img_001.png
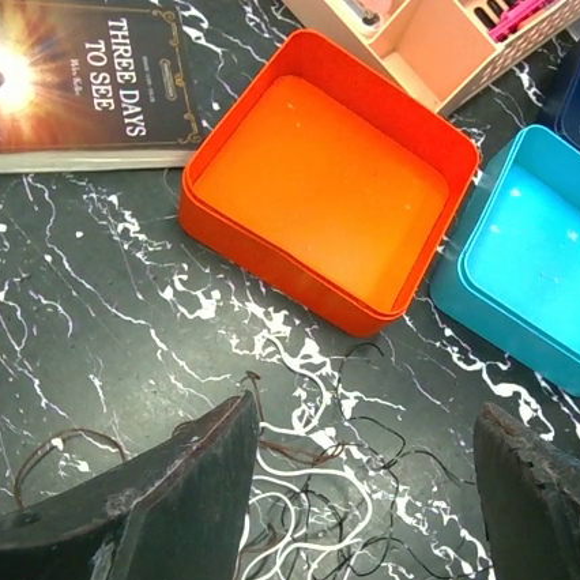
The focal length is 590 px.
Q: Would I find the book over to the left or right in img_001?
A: Left.
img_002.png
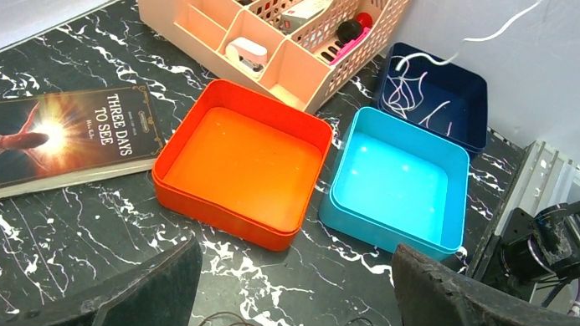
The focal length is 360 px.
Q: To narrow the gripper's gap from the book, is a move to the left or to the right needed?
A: Left.
